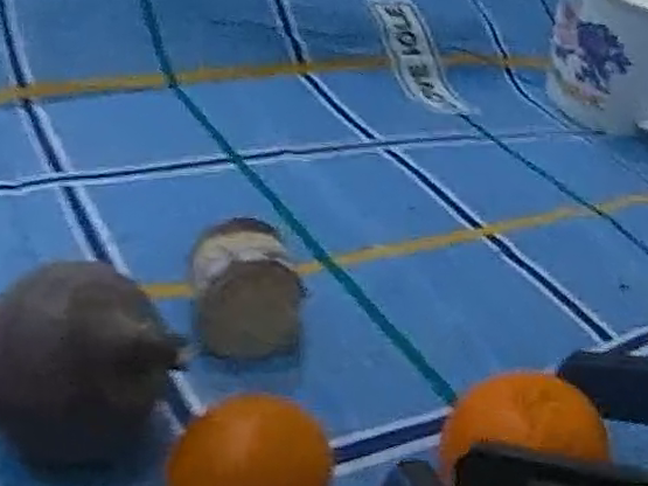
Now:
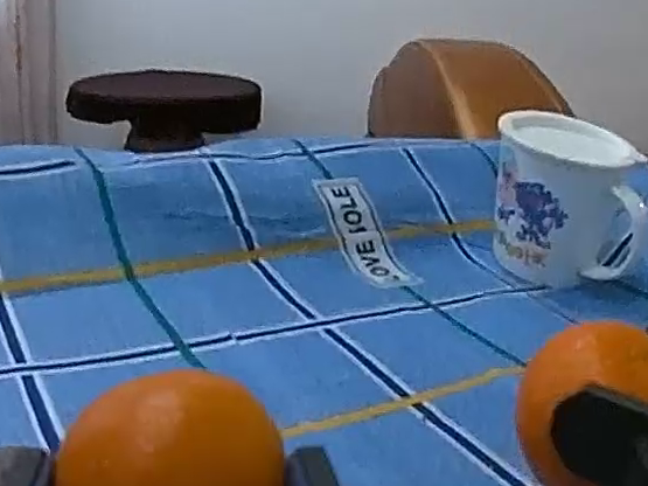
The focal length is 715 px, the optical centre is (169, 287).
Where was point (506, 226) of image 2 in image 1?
[563, 65]
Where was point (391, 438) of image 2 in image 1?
[468, 269]
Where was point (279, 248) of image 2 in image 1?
[331, 63]
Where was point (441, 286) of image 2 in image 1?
[499, 119]
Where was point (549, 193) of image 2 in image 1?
[613, 37]
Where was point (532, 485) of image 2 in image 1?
[615, 336]
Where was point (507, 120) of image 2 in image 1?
out of view
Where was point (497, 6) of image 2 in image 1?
out of view
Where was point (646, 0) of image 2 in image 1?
out of view
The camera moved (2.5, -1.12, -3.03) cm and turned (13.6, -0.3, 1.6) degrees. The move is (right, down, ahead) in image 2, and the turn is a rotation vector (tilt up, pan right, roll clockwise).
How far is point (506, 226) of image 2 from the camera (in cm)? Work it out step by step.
Match in image 1: (563, 65)
Lens distortion: too large to triangulate
Estimated depth ≈ 43.7 cm
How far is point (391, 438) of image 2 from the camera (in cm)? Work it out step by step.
Match in image 1: (468, 269)
Lens distortion: too large to triangulate
Estimated depth ≈ 27.7 cm
